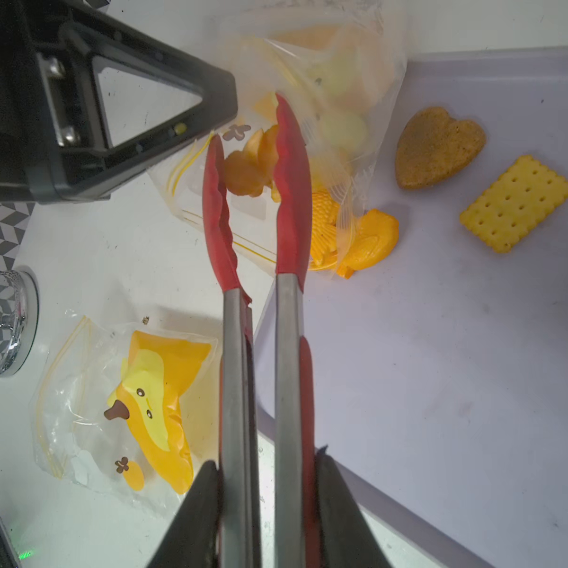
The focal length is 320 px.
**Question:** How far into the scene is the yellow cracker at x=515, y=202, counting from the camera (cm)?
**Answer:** Roughly 18.2 cm.

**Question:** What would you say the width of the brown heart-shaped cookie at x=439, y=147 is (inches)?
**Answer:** roughly 1.7 in

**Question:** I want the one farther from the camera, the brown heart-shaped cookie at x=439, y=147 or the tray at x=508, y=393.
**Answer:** Looks like the brown heart-shaped cookie.

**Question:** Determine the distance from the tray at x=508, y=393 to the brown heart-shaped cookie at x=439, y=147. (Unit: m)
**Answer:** Around 0.141 m.

